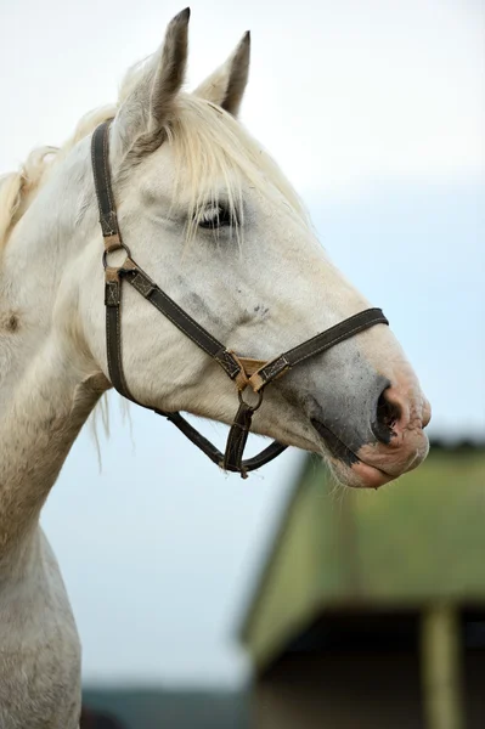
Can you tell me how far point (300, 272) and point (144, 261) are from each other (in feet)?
1.76

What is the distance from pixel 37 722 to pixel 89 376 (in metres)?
1.19

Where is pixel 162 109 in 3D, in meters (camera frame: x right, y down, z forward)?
(-0.27, -0.85, 3.40)

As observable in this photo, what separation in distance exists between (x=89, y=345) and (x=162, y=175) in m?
0.61

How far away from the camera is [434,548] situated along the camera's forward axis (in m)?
12.1

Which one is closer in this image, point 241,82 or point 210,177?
point 210,177

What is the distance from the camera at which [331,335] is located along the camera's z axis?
3.02m

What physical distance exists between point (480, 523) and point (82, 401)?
937 centimetres

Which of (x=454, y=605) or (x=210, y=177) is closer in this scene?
(x=210, y=177)

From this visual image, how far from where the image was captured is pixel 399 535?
12000mm

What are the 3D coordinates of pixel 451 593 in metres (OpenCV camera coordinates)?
(2.46, 2.69, 12.01)

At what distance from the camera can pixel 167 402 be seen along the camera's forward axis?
333 centimetres

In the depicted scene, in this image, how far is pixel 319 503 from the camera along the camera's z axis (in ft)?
39.3

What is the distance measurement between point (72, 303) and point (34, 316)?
0.16 metres

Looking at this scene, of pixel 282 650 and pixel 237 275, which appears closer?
pixel 237 275

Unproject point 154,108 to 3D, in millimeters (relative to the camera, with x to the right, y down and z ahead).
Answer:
(-289, -846, 3381)

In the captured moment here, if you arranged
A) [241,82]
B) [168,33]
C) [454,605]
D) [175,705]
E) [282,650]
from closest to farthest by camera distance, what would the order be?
[168,33]
[241,82]
[454,605]
[282,650]
[175,705]

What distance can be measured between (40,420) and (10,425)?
0.11 metres

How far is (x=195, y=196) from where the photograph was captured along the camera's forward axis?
3.26 m

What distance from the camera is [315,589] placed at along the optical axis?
1164 centimetres

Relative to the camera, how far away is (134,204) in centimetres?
340

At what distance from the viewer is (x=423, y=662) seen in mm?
17938

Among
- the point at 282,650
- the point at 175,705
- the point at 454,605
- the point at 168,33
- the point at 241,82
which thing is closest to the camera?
the point at 168,33
